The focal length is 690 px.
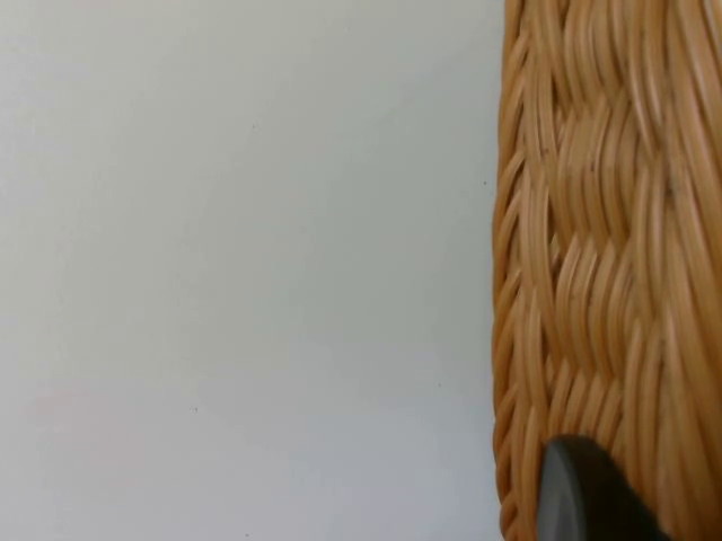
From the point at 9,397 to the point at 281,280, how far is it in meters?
0.10

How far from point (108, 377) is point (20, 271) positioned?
0.04m

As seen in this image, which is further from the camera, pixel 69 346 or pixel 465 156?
pixel 465 156

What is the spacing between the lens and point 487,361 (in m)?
0.29

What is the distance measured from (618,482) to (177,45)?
21.3 centimetres

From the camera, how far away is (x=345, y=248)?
27.0 centimetres

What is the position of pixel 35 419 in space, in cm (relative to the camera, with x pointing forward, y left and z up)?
(23.3, 11.0, -4.6)

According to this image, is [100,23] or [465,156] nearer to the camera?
[100,23]

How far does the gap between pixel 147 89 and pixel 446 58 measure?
0.390 ft

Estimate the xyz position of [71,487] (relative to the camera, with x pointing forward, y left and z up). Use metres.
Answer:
(0.238, 0.100, -0.070)

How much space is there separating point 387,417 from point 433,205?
0.09m

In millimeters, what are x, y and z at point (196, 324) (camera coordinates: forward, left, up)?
(251, 61, -15)

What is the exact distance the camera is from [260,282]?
0.850 ft

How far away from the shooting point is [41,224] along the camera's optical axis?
23.3 centimetres

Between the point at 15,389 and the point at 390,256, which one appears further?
the point at 390,256

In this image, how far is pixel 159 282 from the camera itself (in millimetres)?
246

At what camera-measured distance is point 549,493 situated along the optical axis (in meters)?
0.12

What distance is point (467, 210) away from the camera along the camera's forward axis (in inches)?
11.36

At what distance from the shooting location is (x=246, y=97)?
0.839ft

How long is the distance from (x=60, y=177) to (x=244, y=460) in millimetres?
119

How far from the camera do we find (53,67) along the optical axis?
0.764ft
